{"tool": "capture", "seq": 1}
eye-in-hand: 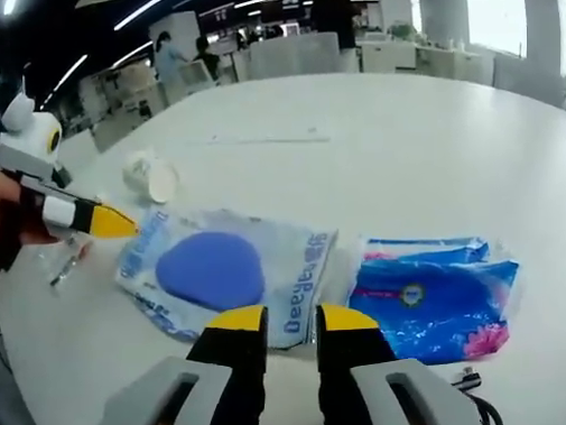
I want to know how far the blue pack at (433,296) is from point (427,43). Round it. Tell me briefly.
133 inches or so.
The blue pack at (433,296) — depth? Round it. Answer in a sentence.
That's 5 inches.
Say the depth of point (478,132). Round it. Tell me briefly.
12 inches from the camera.
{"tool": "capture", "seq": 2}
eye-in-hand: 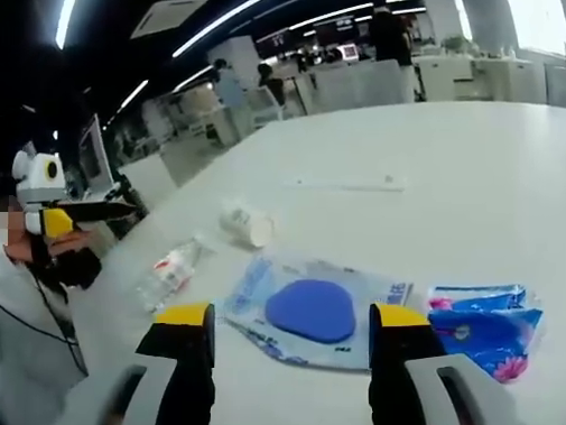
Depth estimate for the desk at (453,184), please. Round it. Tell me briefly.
Looks like 13 inches.
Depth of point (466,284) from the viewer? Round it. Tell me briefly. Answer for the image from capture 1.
5 inches, roughly.
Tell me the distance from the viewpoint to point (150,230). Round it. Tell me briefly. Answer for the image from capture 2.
Estimated at 24 inches.
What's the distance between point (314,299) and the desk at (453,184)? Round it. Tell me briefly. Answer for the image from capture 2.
Approximately 12 inches.
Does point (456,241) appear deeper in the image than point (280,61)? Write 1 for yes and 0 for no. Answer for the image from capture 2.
0
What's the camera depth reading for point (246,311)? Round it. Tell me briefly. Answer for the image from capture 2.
Maybe 11 inches.
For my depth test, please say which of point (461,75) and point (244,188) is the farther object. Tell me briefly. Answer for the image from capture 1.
Looks like point (461,75).
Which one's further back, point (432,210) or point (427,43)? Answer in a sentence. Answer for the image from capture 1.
Point (427,43) is more distant.
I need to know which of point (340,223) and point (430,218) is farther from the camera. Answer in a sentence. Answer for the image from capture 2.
Point (340,223) sits farther back.
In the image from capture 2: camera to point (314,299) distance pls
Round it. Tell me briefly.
Close to 10 inches.
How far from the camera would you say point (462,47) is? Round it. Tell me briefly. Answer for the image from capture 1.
Depth: 72 inches.
